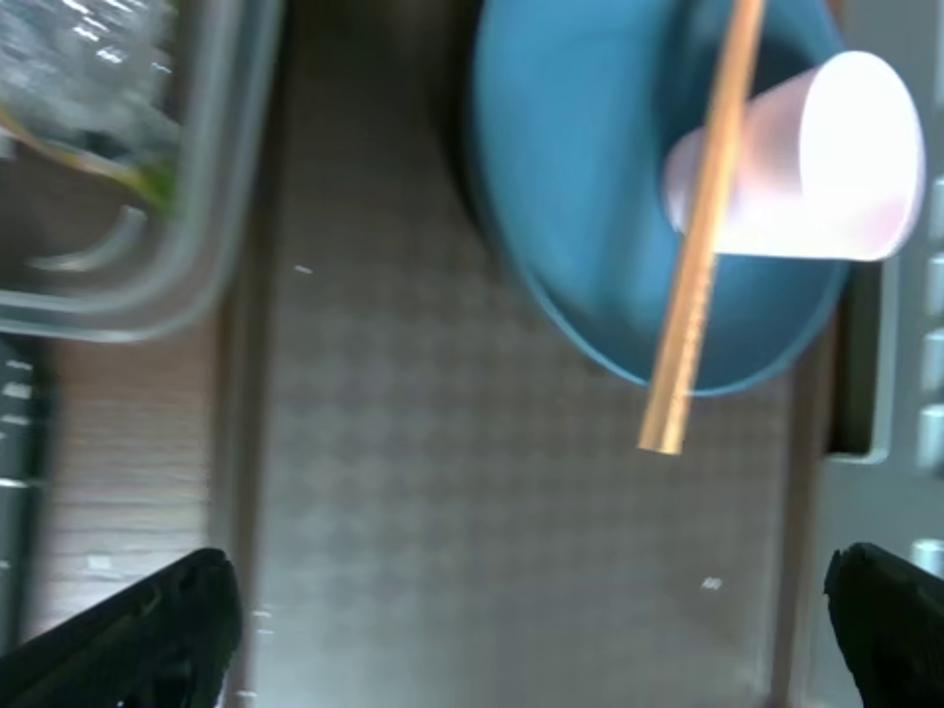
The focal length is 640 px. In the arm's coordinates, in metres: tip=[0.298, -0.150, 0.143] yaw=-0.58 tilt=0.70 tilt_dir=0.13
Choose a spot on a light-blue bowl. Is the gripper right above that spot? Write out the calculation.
Light-blue bowl: pixel (592, 67)
Where the gripper would land: (294, 442)
Gap right in the image ≈ 0.121 m
Gap up in the image ≈ 0.153 m
Image right, in the arm's axes = (cos(yaw), sin(yaw)) = (cos(-0.58), sin(-0.58)) = (0.836, -0.548)
Image up, in the arm's axes = (-sin(yaw), cos(yaw)) = (0.548, 0.836)
Move = gap right * image right + gap up * image up = 0.121 * (0.836, -0.548) + 0.153 * (0.548, 0.836) = (0.185, 0.062) m
Target = tip + move = (0.298, -0.150) + (0.185, 0.062) = (0.483, -0.088) m
Length of the move = sqrt(0.185^2 + 0.062^2) = 0.195 m
Lined up (within 0.02 m)? 0.195 >= 0.02, so no
